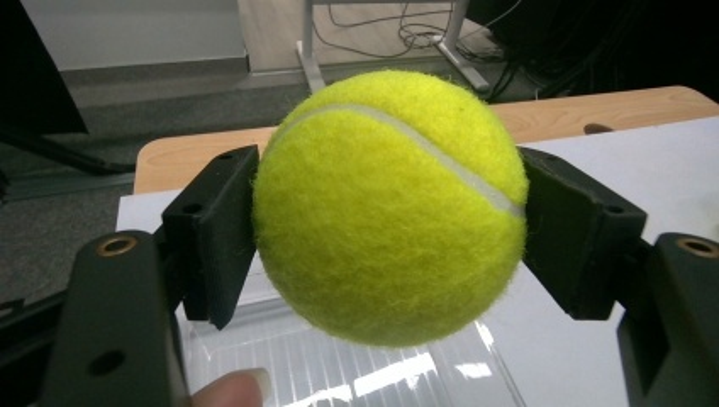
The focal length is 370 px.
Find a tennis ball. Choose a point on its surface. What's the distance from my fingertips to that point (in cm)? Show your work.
Where the fingertips would meet: at (375, 187), depth ≈ 10.8 cm
Tennis ball: at (390, 182), depth ≈ 7.7 cm
Forward = object depth - fingertip depth = 7.7 - 10.8 = -3.1 cm
Right of the fingertips ≈ 0.2 cm
Down from the fingertips ≈ 0.0 cm
Total distance = sqrt(forward^2 + right^2 + down^2) = sqrt((-3.1)^2 + 0.2^2 + 0.0^2) = 3.1 cm
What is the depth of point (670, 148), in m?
0.44
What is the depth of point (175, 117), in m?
1.44
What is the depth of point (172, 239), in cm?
7.7
